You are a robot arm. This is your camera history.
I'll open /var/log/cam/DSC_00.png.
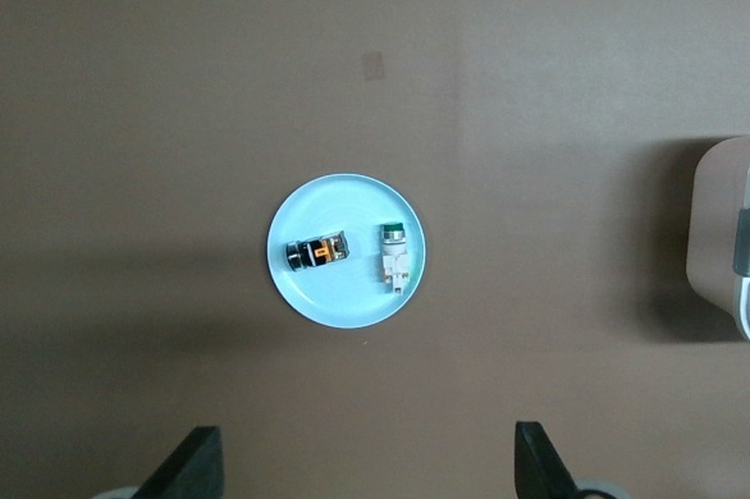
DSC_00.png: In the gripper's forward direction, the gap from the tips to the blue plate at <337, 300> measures 440 millimeters.
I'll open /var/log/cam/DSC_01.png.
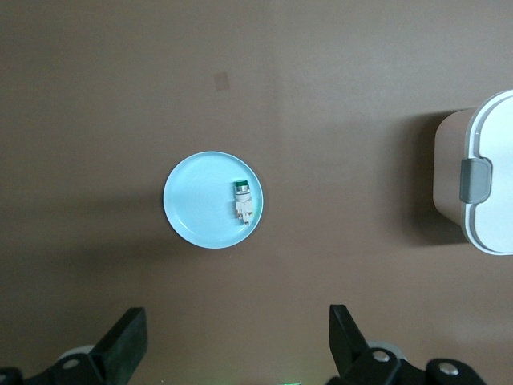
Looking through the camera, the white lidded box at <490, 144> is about 428 millimeters away.
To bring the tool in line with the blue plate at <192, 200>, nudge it left.
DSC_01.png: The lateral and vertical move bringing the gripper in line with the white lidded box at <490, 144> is 332 millimeters right and 110 millimeters up.
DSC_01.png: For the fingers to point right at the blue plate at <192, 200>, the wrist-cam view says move up.
